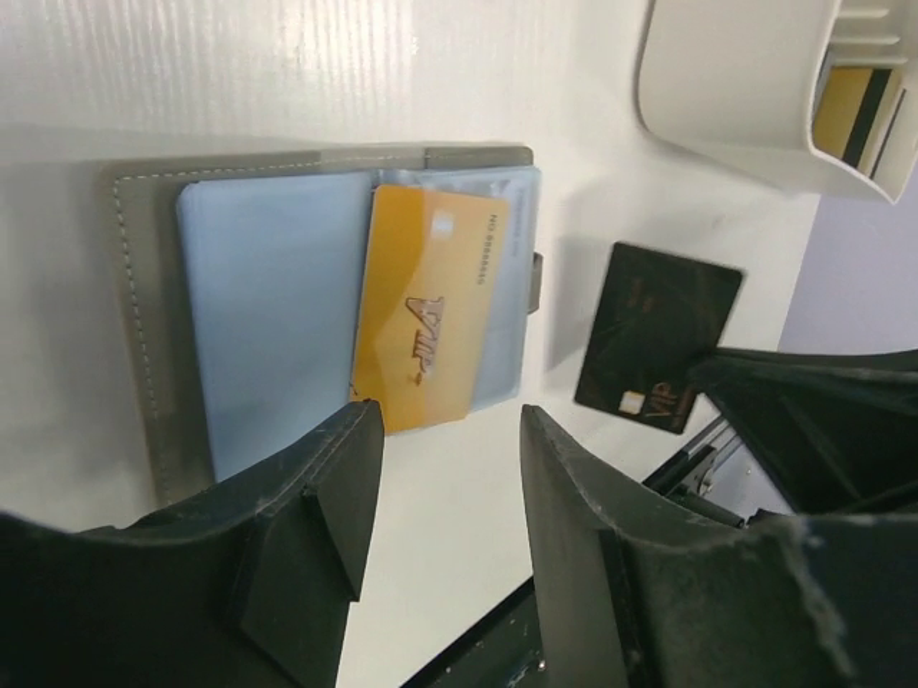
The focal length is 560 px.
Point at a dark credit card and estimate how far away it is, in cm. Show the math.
Pixel: (657, 336)
Edges: (592, 323), (711, 352)
Span in the image = √((711 − 592)² + (352 − 323)²) = 122 px
Actual span ≈ 5.1 cm
Depth = focal length × actual span / span in the image = 560 × 5.1 / 122 = 23.4 cm
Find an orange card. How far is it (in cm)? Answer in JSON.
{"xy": [423, 308], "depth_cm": 19.0}
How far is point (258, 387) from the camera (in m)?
0.162
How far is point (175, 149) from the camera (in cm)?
13.2
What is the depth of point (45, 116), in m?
0.114
